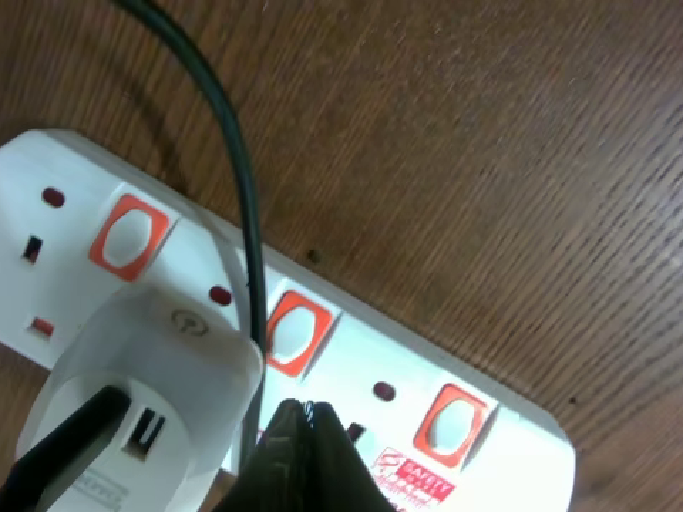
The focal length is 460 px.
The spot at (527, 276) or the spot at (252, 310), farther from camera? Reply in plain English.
Of the spot at (527, 276) and the spot at (252, 310), the more remote from the camera is the spot at (527, 276).
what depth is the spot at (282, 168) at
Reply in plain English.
The range from the camera to the spot at (282, 168) is 14.7 cm.
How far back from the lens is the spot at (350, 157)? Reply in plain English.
Seen from the camera, the spot at (350, 157) lies at a depth of 14.5 cm.
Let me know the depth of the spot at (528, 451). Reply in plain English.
The distance from the camera to the spot at (528, 451) is 14.2 cm.
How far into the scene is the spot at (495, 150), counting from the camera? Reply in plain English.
The camera sees the spot at (495, 150) at a depth of 14.3 cm.
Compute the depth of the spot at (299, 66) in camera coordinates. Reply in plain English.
The depth at the spot at (299, 66) is 13.9 cm.
